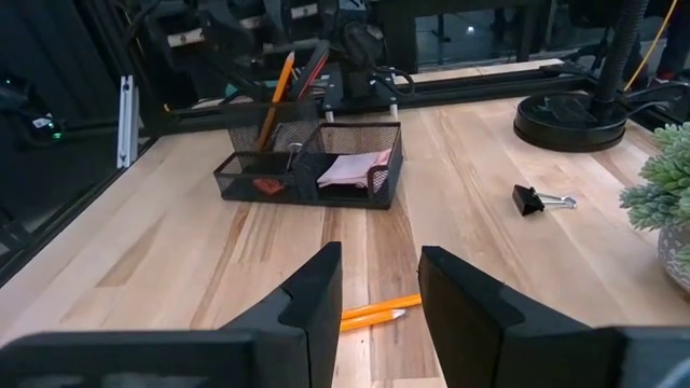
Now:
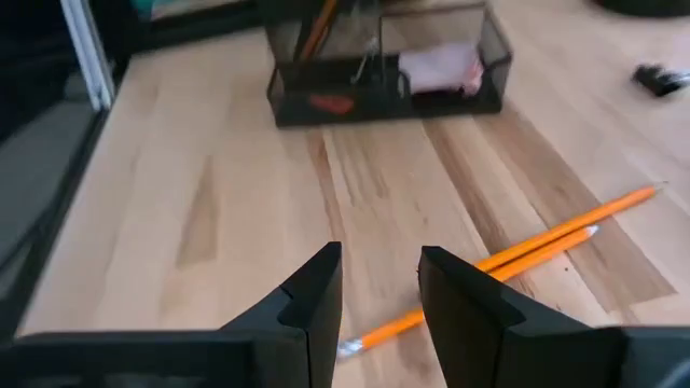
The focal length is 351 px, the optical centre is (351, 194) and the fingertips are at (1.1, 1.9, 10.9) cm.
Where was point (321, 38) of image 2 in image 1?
[270, 138]
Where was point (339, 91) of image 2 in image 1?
[276, 176]
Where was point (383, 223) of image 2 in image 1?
[250, 280]
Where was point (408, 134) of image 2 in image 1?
[310, 217]
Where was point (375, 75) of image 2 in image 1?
[302, 167]
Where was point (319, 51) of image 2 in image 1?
[271, 147]
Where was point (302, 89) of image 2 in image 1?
[254, 173]
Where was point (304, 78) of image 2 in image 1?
[256, 165]
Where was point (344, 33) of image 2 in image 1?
[285, 136]
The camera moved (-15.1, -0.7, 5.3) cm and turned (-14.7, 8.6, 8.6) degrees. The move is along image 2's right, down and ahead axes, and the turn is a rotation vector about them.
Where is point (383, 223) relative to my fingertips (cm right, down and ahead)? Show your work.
Same point in image 1: (250, 280)
Lens distortion: small
Without the rotation = (250, 280) rotated by (14.7, -8.6, -8.6) degrees = (202, 209)
Disparity in x = 202 − 383 = -181 px
Pixels from centre = 202 − 351 = -149 px
Depth = (focal length × move right − pixels from centre × move ahead) / disparity = (351 × (-15.1) − (-149) × 5.3) / (-181) = (-5300.1 − (-789.7)) / (-181) = -4510.4 / (-181) = 24.9 cm
Right of the camera = (x − centre x) × depth / focal length = (383 − 351) × 24.9 / 351 = 2.3 cm
Down from the camera = (y − centre y) × depth / focal length = (223 − 194) × 24.9 / 351 = 2.1 cm
From the fingertips = (right, down, depth) − fingertips = (2.3, 2.1, 24.9) − (1.1, 1.9, 10.9) = (1.2, 0.2, 14.0) cm
If I closed now, would that point be between the fingertips? no
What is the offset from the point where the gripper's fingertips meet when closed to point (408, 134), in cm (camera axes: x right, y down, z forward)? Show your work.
Same point in image 1: (310, 217)
Lens distortion: small
Without the rotation = (310, 217) rotated by (14.7, -8.6, -8.6) degrees = (251, 136)
Disparity in x = 251 − 408 = -157 px
Pixels from centre = 251 − 351 = -100 px
Depth = (focal length × move right − pixels from centre × move ahead) / disparity = (351 × (-15.1) − (-100) × 5.3) / (-157) = (-5300.1 − (-530)) / (-157) = -4770.1 / (-157) = 30.4 cm
Right of the camera = (x − centre x) × depth / focal length = (408 − 351) × 30.4 / 351 = 4.9 cm
Down from the camera = (y − centre y) × depth / focal length = (134 − 194) × 30.4 / 351 = -5.2 cm
From the fingertips = (right, down, depth) − fingertips = (4.9, -5.2, 30.4) − (1.1, 1.9, 10.9) = (3.8, -7.1, 19.5) cm
If I closed now, would that point be between the fingertips? no
